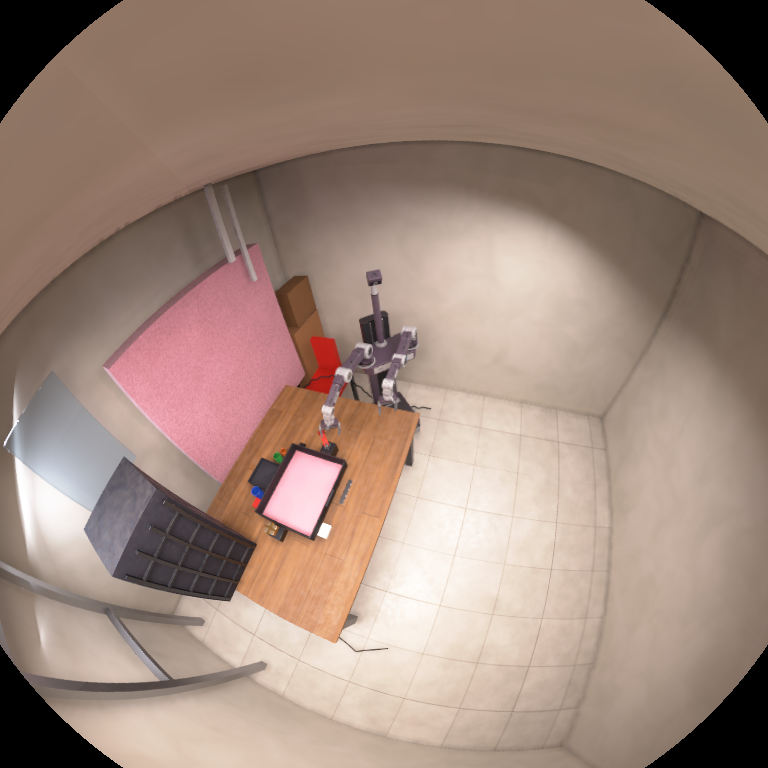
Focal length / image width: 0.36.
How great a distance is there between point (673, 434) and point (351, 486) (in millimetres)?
2501

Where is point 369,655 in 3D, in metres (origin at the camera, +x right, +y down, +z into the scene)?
(-0.113, 2.114, 1.447)

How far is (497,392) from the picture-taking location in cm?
298.2

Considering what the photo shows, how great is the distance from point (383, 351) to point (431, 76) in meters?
1.99

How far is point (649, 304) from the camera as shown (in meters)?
1.56

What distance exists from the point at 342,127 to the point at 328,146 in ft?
3.13

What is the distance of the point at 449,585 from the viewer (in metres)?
1.81

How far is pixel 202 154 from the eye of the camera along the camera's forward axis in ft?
0.91

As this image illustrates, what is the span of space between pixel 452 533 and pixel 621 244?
107.45 inches

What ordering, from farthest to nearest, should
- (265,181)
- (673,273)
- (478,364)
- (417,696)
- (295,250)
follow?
(478,364) → (295,250) → (265,181) → (673,273) → (417,696)

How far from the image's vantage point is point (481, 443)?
2689 millimetres

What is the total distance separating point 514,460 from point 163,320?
3.10 m

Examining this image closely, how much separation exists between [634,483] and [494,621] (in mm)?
1696

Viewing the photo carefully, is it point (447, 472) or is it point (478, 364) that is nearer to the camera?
point (447, 472)

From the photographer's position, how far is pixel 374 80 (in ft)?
0.46

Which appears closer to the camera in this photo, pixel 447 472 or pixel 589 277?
pixel 589 277

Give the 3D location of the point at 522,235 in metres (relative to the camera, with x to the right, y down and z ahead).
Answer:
(1.034, -1.109, 1.710)

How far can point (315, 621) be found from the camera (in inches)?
45.83

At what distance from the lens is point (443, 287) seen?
2294 millimetres

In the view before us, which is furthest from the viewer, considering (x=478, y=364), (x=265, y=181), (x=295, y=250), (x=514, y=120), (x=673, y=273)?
(x=478, y=364)

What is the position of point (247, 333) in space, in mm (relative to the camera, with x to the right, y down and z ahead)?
(-1083, -401, 2017)

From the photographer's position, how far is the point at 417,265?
87.38 inches

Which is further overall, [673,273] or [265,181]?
[265,181]
